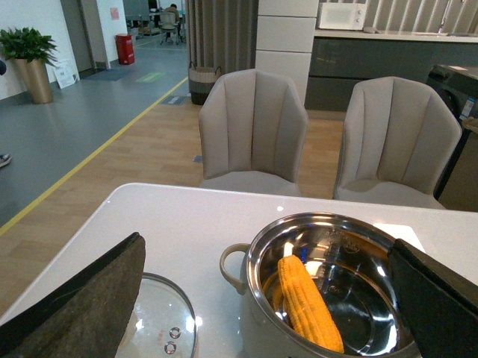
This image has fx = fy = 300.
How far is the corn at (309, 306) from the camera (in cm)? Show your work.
Physical size ≈ 5.0 cm
Opposite edges: (289, 316), (323, 300)
Size in pixels = sqrt((323 - 289)^2 + (316 - 300)^2) = 38 px
Distance from the camera = focal length * physical size / size in pixels = 300 * 5.0 / 38 = 39.5 cm
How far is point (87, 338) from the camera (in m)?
0.069
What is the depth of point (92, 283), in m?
0.073
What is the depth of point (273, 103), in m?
1.346
